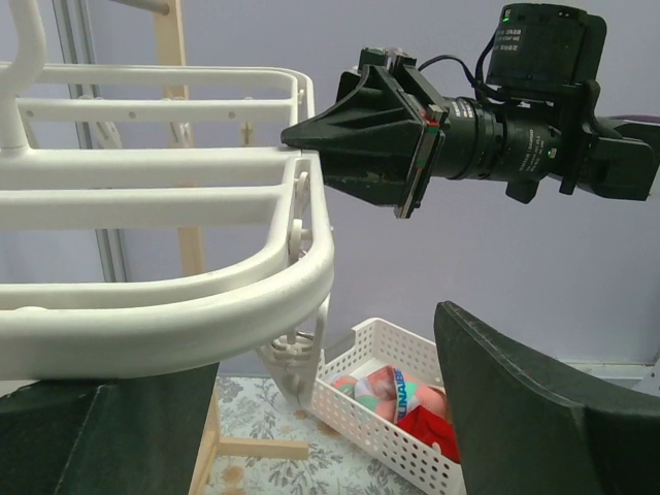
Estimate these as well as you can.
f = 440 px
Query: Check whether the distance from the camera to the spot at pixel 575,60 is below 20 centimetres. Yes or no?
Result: no
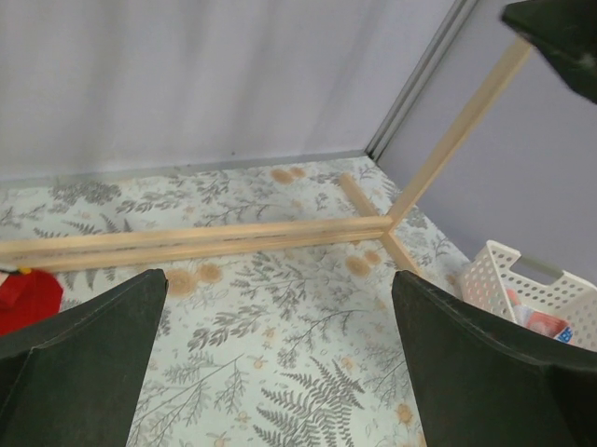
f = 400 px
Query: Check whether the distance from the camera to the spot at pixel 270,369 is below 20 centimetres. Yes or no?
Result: no
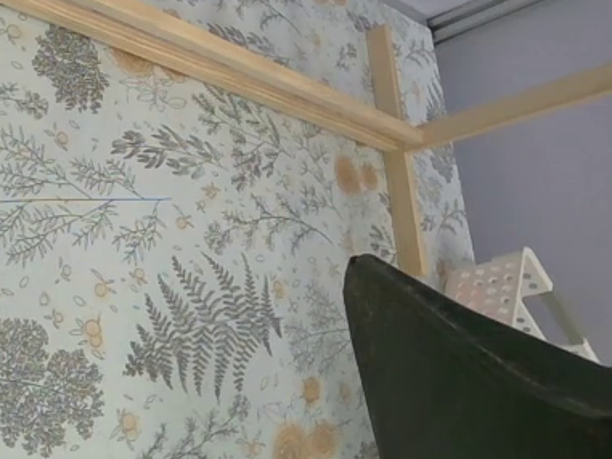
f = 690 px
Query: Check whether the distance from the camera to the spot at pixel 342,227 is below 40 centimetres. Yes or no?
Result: no
